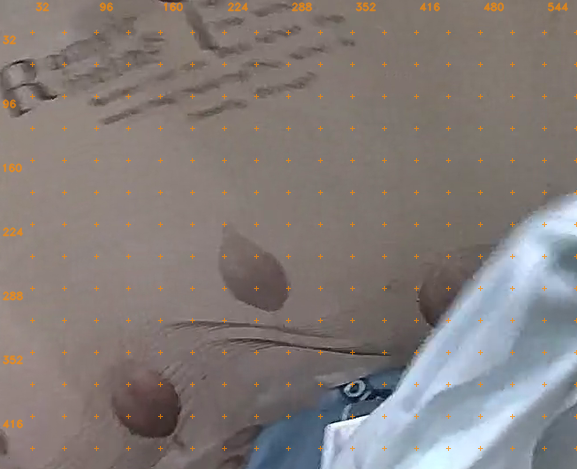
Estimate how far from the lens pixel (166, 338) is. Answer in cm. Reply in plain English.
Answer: Pixel (166, 338) lies at roughly 44.0 cm from the camera.
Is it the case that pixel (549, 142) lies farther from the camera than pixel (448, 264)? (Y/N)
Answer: N
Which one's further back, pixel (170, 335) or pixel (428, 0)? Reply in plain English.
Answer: Of pixel (170, 335) and pixel (428, 0), the camera is farther from pixel (170, 335).
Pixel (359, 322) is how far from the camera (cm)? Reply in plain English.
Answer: From the look of it, pixel (359, 322) is 43.9 cm from the camera.
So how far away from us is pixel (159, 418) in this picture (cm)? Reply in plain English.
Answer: The camera sees pixel (159, 418) at a depth of 45.8 cm.
